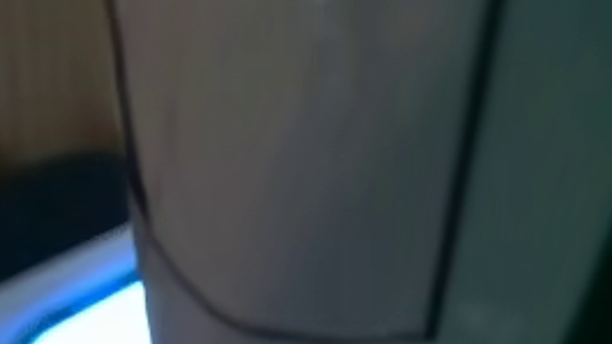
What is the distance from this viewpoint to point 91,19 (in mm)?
267

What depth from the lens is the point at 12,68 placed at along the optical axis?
23.8cm

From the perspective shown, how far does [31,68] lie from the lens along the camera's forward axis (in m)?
0.245

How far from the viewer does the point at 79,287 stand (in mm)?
172

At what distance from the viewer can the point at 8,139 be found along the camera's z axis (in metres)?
0.241

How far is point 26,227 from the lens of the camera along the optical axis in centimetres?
19.9
